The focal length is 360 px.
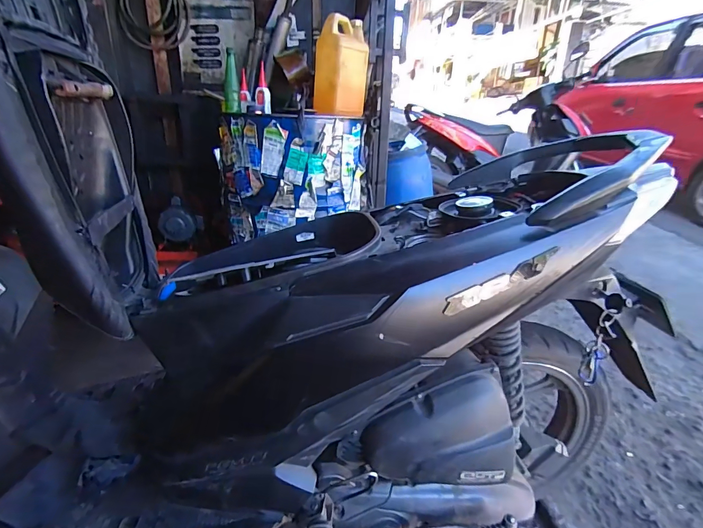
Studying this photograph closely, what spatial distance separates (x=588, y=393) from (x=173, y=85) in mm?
1844

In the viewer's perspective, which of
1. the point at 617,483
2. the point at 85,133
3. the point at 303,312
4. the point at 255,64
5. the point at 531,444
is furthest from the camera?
the point at 255,64

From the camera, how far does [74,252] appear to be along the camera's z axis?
1.369ft

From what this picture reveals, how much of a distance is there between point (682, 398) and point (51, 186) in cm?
187.4

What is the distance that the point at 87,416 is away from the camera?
574 mm

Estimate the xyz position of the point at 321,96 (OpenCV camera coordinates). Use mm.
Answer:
(-106, -570, 1220)

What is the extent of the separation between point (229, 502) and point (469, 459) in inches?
13.20

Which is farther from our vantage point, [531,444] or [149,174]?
[149,174]

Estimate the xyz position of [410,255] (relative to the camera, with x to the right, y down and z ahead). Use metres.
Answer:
(0.077, -0.012, 0.485)

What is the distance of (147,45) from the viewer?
59.75 inches

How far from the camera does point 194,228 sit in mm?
1491

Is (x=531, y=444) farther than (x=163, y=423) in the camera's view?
Yes

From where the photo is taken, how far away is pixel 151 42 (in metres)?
1.493

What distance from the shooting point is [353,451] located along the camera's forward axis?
552mm

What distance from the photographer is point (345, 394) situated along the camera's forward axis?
46.1cm

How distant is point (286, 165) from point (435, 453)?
98.4 cm

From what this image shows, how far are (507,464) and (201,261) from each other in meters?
0.562

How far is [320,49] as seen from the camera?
1181mm

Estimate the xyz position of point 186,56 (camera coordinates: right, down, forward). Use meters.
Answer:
(-0.727, -0.909, 1.534)

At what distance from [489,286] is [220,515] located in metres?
0.480

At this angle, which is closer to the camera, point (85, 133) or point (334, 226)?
point (85, 133)

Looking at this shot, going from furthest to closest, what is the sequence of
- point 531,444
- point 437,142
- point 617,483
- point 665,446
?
point 437,142 → point 665,446 → point 617,483 → point 531,444

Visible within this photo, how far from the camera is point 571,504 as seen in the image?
3.144 feet
